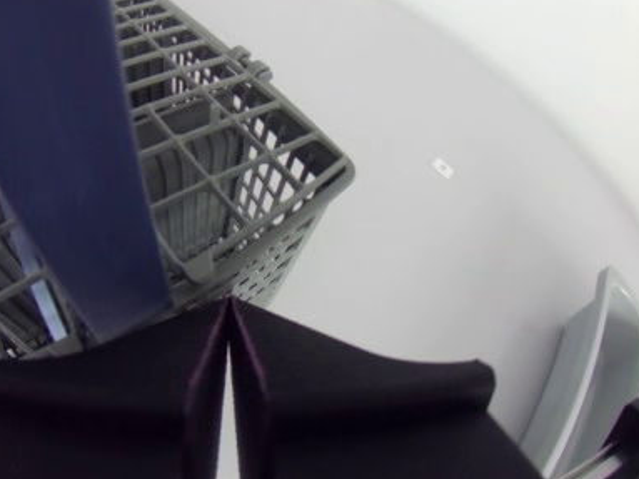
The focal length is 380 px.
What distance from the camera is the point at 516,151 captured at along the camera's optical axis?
0.372m

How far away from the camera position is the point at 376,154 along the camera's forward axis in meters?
0.296

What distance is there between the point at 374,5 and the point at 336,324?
0.465 metres

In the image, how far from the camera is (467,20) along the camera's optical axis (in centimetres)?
45.5

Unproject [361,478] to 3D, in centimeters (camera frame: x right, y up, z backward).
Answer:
(0.6, -2.8, -3.8)

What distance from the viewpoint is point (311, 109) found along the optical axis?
0.304 metres

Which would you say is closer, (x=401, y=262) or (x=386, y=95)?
(x=401, y=262)

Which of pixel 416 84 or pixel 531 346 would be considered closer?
pixel 531 346

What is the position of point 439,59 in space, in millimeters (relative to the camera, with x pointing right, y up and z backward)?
(164, 221, -431)

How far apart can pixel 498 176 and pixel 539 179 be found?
72 mm

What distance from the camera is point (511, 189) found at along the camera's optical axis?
33.1 centimetres

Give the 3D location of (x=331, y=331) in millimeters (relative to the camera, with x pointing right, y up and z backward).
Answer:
(8, -52, -211)

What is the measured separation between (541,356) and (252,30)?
40.2 cm

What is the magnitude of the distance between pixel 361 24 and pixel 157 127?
0.419 metres

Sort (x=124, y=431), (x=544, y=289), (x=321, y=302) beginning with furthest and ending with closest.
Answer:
1. (x=544, y=289)
2. (x=321, y=302)
3. (x=124, y=431)

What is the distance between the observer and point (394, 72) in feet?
1.233

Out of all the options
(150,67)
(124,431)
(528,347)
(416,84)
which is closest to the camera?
(124,431)

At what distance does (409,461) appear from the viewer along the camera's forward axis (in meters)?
0.041

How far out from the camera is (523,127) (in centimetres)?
40.6

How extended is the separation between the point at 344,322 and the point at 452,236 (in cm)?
11.6

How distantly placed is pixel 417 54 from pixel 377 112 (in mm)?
161

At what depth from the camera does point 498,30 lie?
43.5cm
